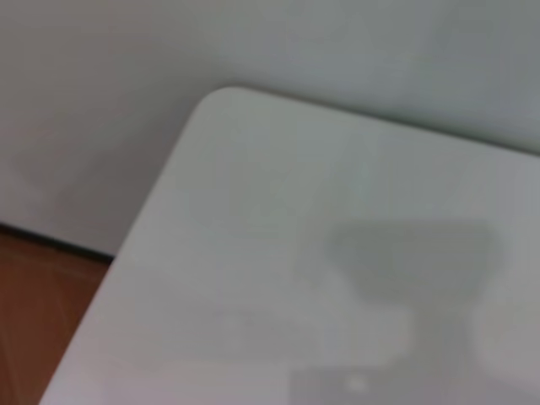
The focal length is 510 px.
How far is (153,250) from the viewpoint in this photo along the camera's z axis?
348 millimetres

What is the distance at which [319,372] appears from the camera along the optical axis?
311 millimetres

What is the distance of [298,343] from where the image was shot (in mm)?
318

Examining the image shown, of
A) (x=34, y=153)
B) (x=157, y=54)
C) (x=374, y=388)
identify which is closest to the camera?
(x=374, y=388)

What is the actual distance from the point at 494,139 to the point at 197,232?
0.227 meters

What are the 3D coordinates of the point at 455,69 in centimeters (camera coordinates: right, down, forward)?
(12.3, -8.7, 33.4)

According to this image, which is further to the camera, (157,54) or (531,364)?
(157,54)

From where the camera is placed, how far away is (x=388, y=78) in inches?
14.11

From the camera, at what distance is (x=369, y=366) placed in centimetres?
31.1

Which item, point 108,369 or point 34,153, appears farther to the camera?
point 34,153

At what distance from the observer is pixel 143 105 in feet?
1.568

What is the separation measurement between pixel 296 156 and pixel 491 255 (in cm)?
14.8

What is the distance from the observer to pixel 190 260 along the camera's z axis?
34.3cm

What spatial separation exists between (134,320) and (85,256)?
3.531 ft

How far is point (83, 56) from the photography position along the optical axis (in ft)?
1.426

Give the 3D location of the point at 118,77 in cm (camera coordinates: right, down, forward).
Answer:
(-12.6, -11.0, 44.6)

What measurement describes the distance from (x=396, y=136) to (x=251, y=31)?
5.14 inches

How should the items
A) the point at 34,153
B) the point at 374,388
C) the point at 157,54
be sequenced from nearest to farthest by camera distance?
the point at 374,388 → the point at 157,54 → the point at 34,153

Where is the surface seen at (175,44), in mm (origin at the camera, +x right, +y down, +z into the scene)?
(-67, -120, 387)

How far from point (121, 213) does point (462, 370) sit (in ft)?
1.866

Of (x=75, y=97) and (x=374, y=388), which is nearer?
(x=374, y=388)

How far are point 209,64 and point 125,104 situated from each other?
0.123 meters

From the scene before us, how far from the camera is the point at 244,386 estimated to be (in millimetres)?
304
